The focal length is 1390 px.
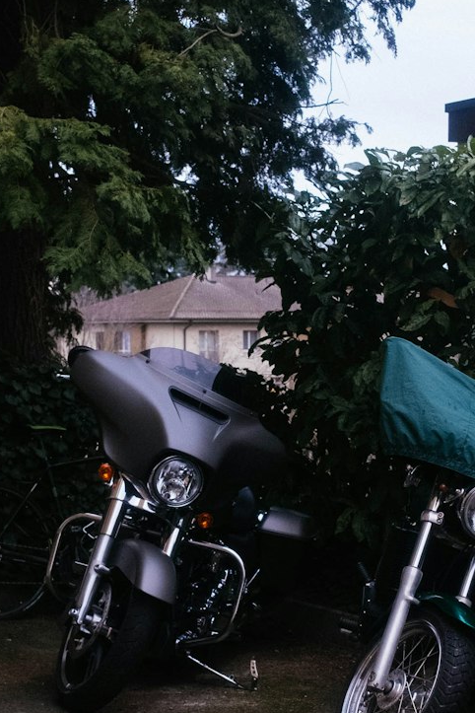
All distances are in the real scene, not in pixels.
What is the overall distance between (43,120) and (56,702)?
2.99 meters

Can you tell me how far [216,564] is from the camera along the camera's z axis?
6.14 meters

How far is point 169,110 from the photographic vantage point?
7523mm

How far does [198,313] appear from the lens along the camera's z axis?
63492 millimetres

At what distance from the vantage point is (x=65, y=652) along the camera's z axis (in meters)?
5.81

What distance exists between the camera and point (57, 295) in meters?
9.89

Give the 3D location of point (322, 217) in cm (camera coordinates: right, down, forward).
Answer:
(45, -73, 727)

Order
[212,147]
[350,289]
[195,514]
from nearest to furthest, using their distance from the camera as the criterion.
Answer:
[195,514]
[350,289]
[212,147]

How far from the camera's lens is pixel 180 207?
7.60 meters

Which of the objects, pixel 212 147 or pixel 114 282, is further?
pixel 212 147

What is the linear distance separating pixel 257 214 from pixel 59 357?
212 centimetres

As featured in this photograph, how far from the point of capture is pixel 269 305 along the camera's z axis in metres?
54.1

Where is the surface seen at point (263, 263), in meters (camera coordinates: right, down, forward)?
(0.15, -0.54, 8.02)

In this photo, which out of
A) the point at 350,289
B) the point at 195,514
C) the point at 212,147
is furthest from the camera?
the point at 212,147

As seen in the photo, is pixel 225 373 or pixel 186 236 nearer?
pixel 225 373

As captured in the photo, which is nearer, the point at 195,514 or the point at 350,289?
the point at 195,514

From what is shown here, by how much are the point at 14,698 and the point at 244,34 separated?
4.05 meters

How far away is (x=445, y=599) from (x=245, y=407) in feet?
6.32

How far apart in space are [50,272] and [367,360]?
1754 millimetres

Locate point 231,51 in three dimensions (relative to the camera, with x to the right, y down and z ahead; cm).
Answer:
(-4, -171, 775)

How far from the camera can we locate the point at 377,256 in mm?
6871

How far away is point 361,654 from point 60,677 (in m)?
1.77

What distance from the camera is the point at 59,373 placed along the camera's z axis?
8.71 metres
